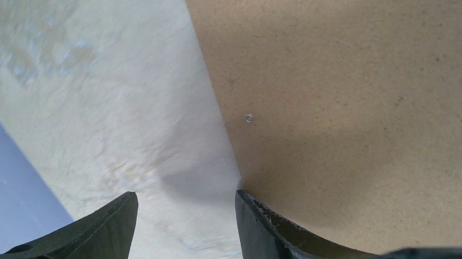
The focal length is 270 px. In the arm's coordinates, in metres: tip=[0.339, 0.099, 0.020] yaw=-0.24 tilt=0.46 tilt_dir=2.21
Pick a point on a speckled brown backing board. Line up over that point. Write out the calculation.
Speckled brown backing board: pixel (340, 66)
Spot straight below the gripper: (195, 182)
Offset right in the image ≈ 0.060 m
Offset up in the image ≈ 0.073 m
Image right, in the arm's axes = (cos(yaw), sin(yaw)) = (cos(-0.24), sin(-0.24)) = (0.971, -0.238)
Image up, in the arm's axes = (-sin(yaw), cos(yaw)) = (0.238, 0.971)
Move = offset right × image right + offset up × image up = 0.060 × (0.971, -0.238) + 0.073 × (0.238, 0.971) = (0.076, 0.057) m
Goal = tip + move = (0.339, 0.099) + (0.076, 0.057) = (0.415, 0.156) m
Length of the move = √(0.076² + 0.057²) = 0.095 m
Lined up before the move (within 0.02 m)? 0.095 ≥ 0.02, so no
